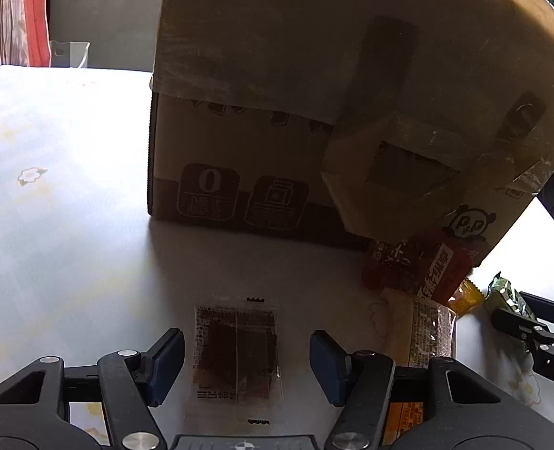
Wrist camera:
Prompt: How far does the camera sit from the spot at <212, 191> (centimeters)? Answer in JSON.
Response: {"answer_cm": 21.6}

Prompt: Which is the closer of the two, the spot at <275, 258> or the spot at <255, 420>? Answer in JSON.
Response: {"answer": "spot at <255, 420>"}

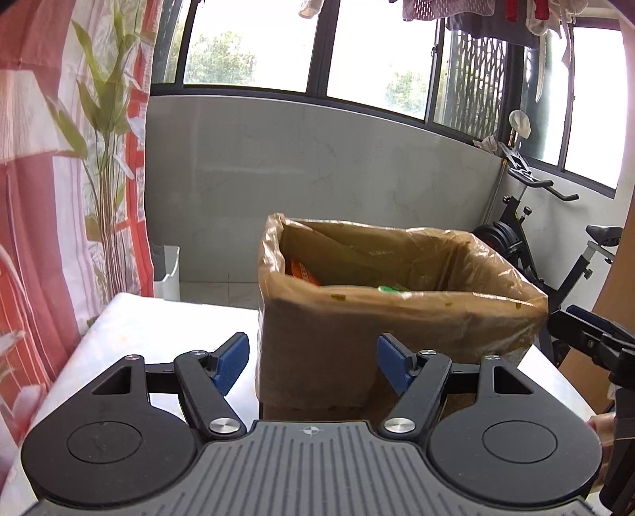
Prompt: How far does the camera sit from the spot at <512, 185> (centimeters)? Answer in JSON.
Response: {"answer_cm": 156.2}

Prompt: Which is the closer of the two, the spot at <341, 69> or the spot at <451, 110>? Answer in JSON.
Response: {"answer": "spot at <341, 69>"}

